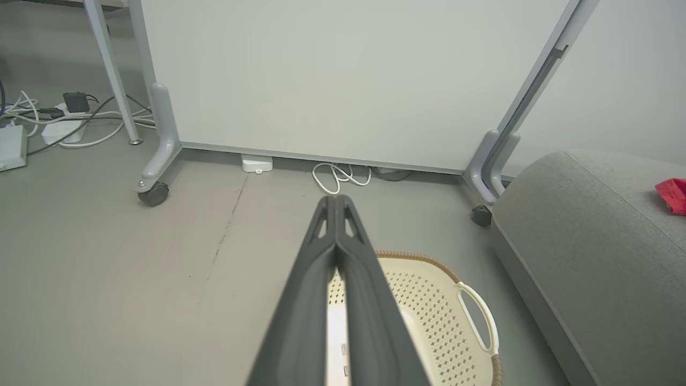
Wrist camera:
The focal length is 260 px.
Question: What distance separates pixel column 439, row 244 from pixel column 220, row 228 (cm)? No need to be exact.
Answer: Estimated: 57cm.

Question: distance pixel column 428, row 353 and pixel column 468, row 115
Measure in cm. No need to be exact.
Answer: The distance is about 62cm.

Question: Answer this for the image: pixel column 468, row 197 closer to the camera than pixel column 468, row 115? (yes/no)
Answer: No.

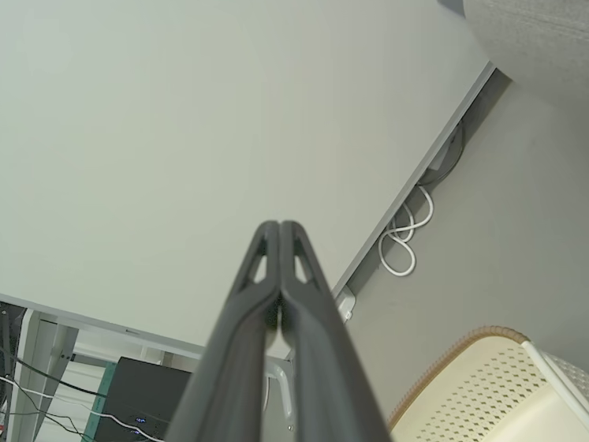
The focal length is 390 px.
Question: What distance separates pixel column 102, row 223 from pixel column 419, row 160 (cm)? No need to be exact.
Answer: Estimated: 66cm.

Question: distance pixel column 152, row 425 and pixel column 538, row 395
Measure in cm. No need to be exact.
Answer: The distance is about 186cm.

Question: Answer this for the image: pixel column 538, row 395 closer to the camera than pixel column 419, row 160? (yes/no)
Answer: Yes.

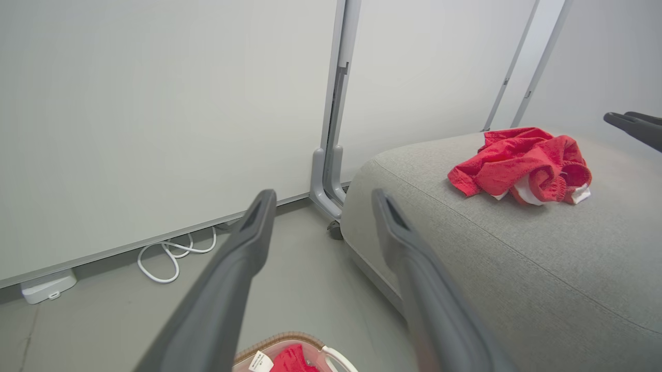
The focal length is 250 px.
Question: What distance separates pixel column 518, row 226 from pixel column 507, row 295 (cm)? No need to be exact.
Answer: Estimated: 10cm.

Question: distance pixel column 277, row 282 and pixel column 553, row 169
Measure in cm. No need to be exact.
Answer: The distance is about 60cm.

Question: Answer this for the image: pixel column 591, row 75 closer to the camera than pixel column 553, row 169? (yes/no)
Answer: No.

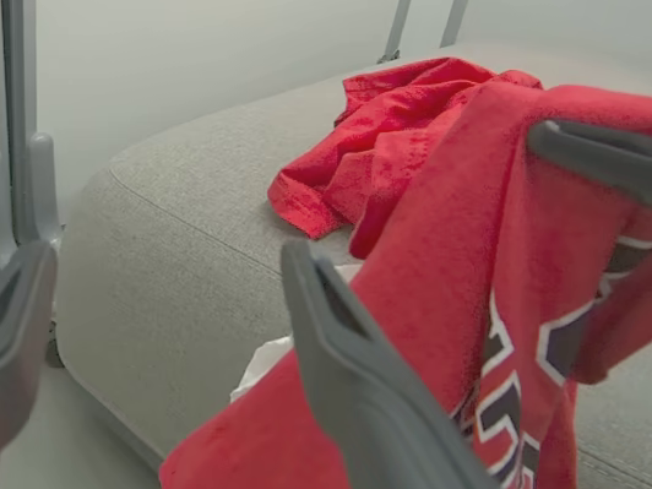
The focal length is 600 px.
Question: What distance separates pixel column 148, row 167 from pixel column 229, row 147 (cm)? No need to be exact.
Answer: Estimated: 7cm.

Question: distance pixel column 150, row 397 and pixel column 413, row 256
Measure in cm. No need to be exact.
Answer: The distance is about 38cm.

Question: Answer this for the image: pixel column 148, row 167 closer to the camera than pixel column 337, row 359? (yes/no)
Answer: No.

